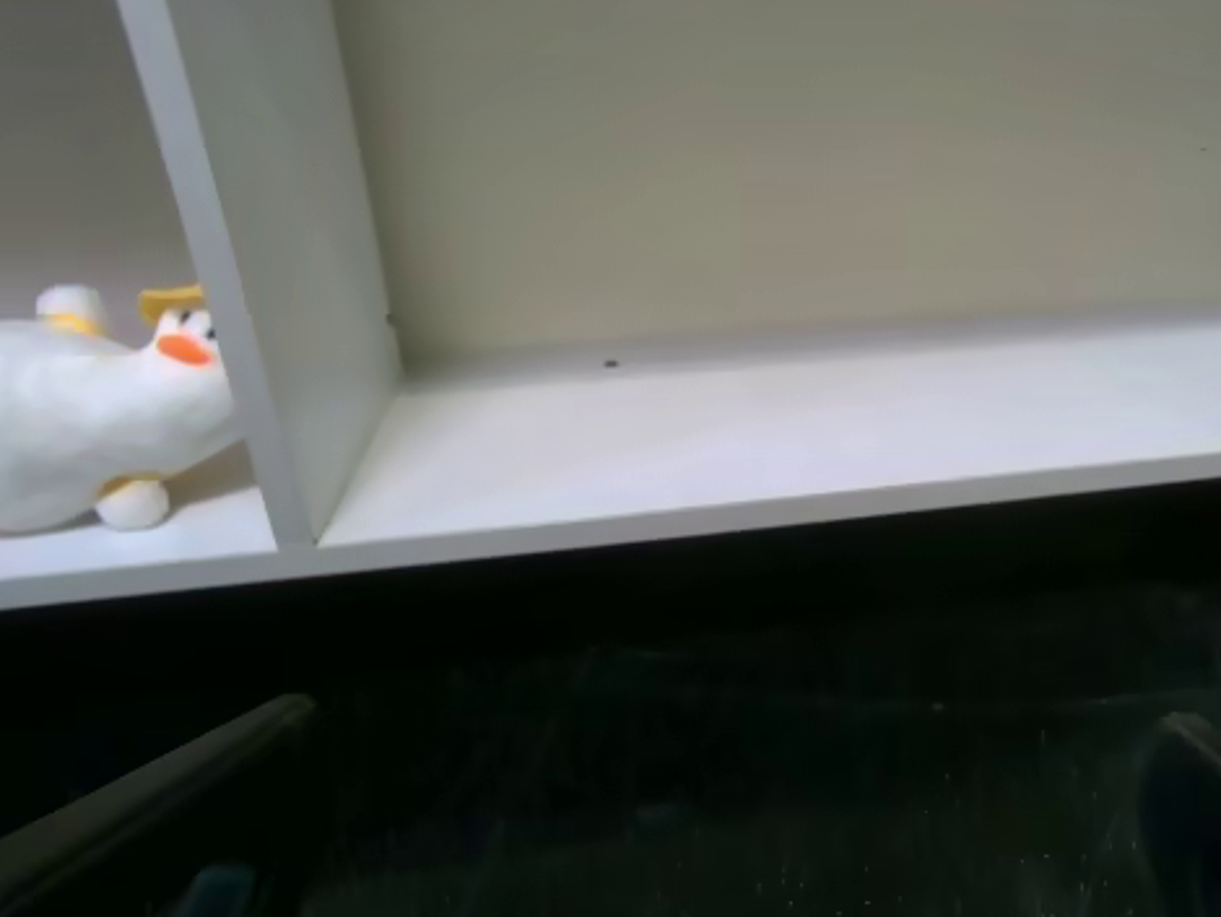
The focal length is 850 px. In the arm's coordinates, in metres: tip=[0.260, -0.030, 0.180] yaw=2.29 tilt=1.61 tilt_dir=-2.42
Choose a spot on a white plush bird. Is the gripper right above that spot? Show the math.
White plush bird: pixel (53, 427)
Going straight down, the gripper lands: below the image
Error right in the image ≈ -0.237 m
Error up in the image ≈ 0.178 m
Image right, in the arm's axes = (cos(yaw), sin(yaw)) = (cos(2.29), sin(2.29)) = (-0.659, 0.752)
Image up, in the arm's axes = (-sin(yaw), cos(yaw)) = (-0.752, -0.659)
Move = error right · image right + error up · image up = -0.237 · (-0.659, 0.752) + 0.178 · (-0.752, -0.659) = (0.022, -0.296) m
New position = tip + move = (0.260, -0.030) + (0.022, -0.296) = (0.282, -0.326) m
Length of the move = √(0.022² + (-0.296)²) = 0.297 m
Lined up (within 0.02 m)? 0.297 ≥ 0.02, so no
